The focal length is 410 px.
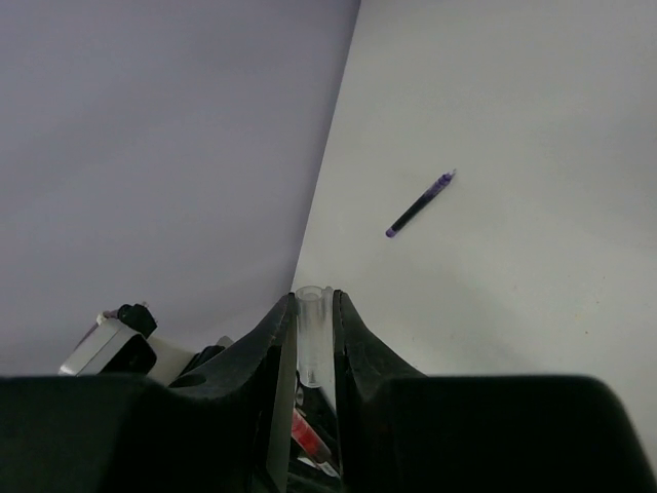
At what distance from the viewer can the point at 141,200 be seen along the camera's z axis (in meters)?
0.66

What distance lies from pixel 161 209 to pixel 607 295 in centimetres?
62.6

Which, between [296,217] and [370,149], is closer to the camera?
[370,149]

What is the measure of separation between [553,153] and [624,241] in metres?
0.09

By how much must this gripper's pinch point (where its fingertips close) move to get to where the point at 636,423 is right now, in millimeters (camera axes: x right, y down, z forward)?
(179, 79, 78)

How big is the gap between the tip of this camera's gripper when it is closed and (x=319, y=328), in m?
0.01

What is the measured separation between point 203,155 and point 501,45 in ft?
1.56

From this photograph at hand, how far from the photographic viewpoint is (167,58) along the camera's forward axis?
24.00 inches

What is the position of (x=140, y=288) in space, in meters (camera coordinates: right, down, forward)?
(-0.329, 0.067, 0.698)

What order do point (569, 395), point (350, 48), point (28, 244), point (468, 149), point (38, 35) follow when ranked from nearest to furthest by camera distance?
point (569, 395) < point (468, 149) < point (38, 35) < point (28, 244) < point (350, 48)

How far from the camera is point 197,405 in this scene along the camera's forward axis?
0.04 meters

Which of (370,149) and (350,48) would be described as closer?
(370,149)

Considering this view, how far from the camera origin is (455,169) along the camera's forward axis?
40.2 centimetres

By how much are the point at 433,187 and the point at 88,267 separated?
564mm

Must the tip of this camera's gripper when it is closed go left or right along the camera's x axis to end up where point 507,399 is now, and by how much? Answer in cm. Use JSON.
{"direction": "right", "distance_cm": 2.0}

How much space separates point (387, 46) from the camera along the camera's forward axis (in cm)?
56.8

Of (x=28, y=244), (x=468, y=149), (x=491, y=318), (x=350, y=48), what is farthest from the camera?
(x=350, y=48)

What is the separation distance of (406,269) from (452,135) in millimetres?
150

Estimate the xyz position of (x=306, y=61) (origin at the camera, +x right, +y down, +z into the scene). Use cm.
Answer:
(-4.0, -31.7, 67.9)

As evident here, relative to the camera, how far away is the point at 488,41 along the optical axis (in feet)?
1.27

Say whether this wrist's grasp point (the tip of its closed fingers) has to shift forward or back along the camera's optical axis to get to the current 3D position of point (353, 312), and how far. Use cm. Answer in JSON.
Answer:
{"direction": "back", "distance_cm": 2.6}

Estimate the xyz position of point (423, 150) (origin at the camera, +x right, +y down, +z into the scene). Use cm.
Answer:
(10.4, -11.1, 45.5)

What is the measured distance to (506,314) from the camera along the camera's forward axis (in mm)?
319

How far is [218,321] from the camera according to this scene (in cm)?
76.7

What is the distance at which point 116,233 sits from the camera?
0.66 m

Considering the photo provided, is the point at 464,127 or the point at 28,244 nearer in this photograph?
the point at 464,127
